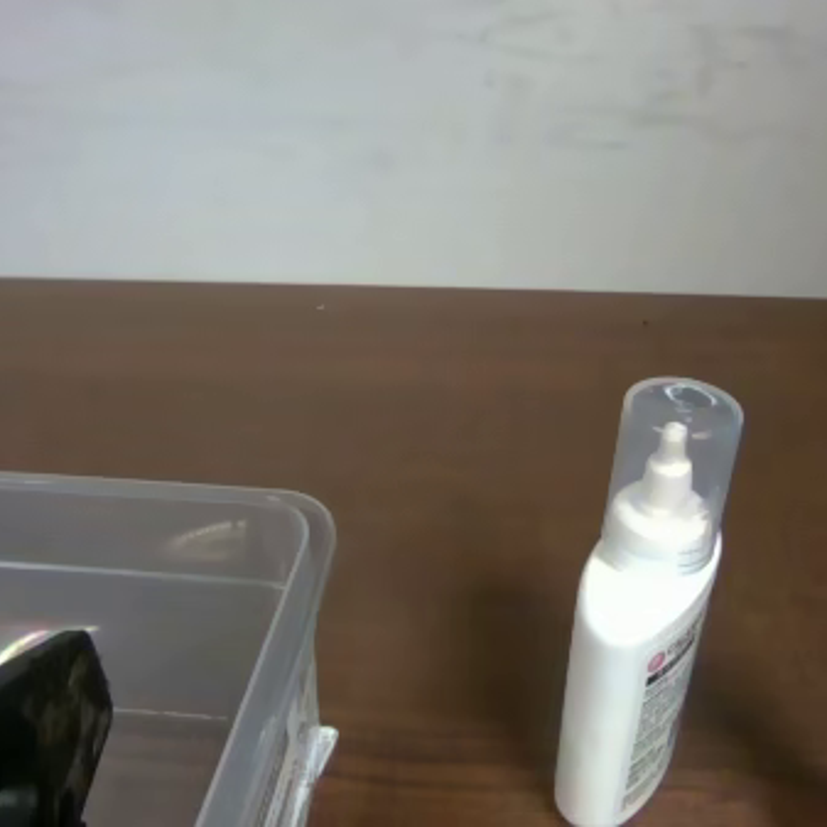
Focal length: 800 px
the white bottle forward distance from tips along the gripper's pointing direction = 9.6 cm.
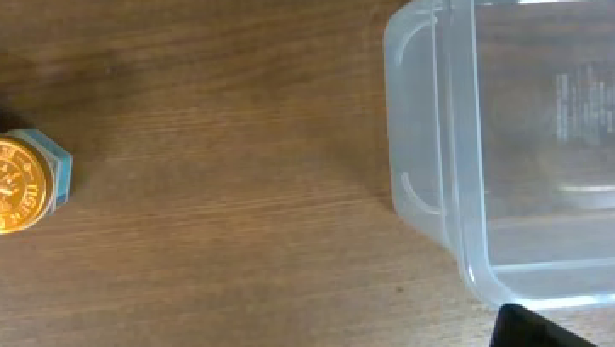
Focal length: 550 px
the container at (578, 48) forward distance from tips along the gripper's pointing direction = 20.8 cm.
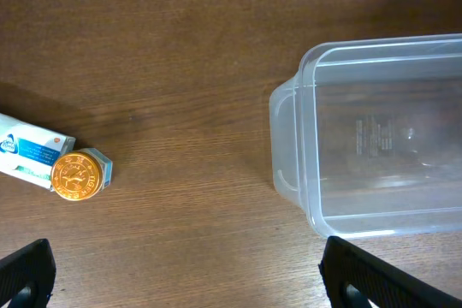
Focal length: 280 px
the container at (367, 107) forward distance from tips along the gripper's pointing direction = 20.9 cm.
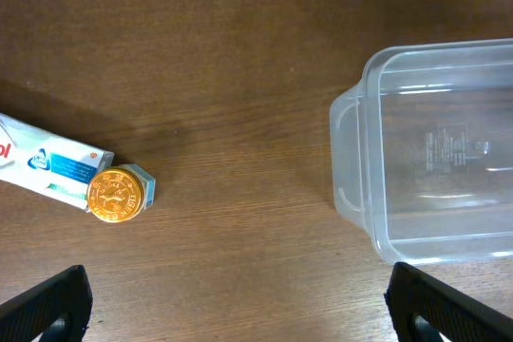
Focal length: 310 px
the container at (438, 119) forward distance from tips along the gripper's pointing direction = 20.8 cm.
